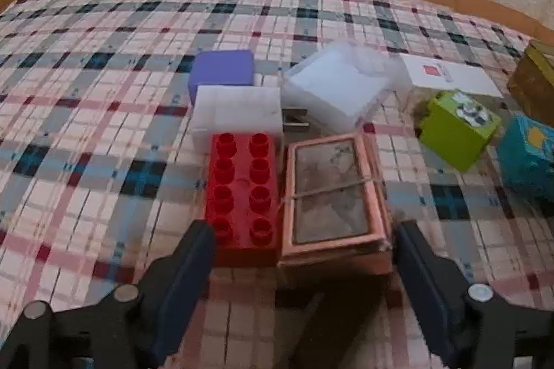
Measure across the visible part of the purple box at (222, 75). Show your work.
True size ≈ 4.1 cm
Endpoints: (188, 78), (254, 73)
Apparent size = √((254 - 188)² + (78 - 73)²) = 66 px
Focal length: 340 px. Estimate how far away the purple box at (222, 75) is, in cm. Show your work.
Distance from the camera = focal length × true size / apparent size = 340 × 4.1 / 66 = 21.1 cm
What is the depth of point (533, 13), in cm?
37.7
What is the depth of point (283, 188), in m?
0.14
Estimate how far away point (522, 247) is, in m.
0.15
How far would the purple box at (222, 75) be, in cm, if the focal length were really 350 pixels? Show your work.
Distance from the camera = focal length × true size / apparent size = 350 × 4.1 / 66 = 21.7 cm
